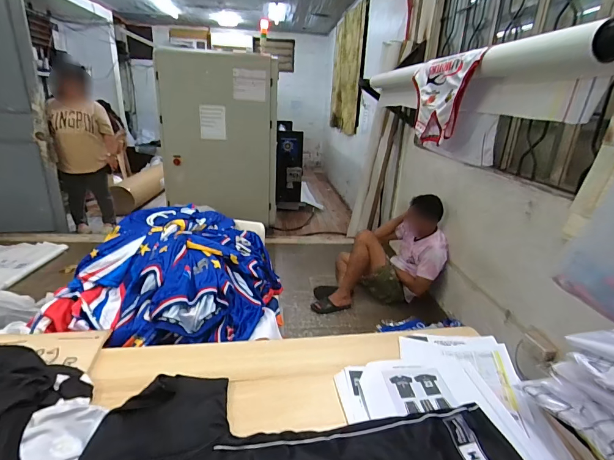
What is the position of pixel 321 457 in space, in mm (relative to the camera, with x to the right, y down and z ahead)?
(22, 341, 519)

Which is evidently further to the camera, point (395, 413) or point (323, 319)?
point (323, 319)

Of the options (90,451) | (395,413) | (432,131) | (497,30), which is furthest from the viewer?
(497,30)

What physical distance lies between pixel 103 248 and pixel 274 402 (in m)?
0.710

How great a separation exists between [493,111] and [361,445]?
1.155m

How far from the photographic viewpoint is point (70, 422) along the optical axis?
515 mm

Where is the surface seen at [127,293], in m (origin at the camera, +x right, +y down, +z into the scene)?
(-0.455, 0.160, 0.877)

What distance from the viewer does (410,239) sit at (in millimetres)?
2272

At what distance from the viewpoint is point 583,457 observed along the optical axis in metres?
0.532

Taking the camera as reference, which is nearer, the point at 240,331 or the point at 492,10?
the point at 240,331

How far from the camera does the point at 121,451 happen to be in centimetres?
48.5

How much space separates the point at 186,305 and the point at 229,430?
0.345 m

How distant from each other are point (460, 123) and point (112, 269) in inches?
51.95

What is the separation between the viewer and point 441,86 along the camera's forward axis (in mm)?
1407

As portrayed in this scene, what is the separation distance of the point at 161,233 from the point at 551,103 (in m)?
1.131

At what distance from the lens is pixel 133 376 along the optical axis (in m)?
0.632

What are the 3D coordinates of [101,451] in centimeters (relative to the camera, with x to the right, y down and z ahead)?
(-28.7, 30.8, 48.2)

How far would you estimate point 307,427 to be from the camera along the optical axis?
563 mm

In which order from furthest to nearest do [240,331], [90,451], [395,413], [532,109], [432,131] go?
[432,131]
[532,109]
[240,331]
[395,413]
[90,451]

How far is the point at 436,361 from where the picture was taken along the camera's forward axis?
70.1 cm

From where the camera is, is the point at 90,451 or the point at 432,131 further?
the point at 432,131

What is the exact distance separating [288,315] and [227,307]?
1283 millimetres

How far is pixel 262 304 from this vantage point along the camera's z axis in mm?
916
